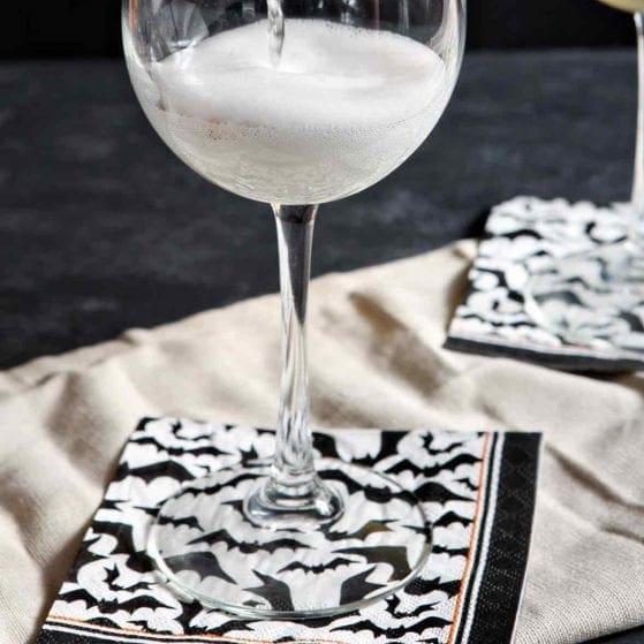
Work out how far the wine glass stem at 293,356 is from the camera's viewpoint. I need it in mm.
about 680 millimetres
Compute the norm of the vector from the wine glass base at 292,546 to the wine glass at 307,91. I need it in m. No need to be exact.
about 0.13 metres
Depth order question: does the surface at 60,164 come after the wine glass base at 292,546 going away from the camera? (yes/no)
yes
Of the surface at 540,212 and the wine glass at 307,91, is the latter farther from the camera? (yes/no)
no
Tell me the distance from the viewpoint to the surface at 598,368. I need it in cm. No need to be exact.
about 76 centimetres
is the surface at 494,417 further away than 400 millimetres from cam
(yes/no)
yes
